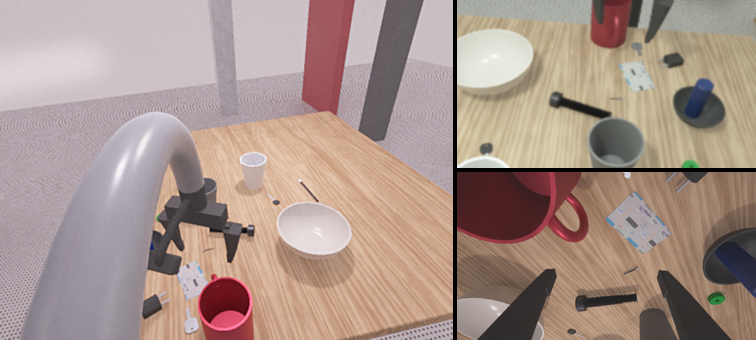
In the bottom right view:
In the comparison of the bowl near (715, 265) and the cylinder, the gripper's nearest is the cylinder.
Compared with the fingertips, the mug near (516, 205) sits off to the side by 91 mm left.
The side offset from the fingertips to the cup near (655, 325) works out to 95 mm right.
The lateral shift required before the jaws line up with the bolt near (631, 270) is 43 mm right.
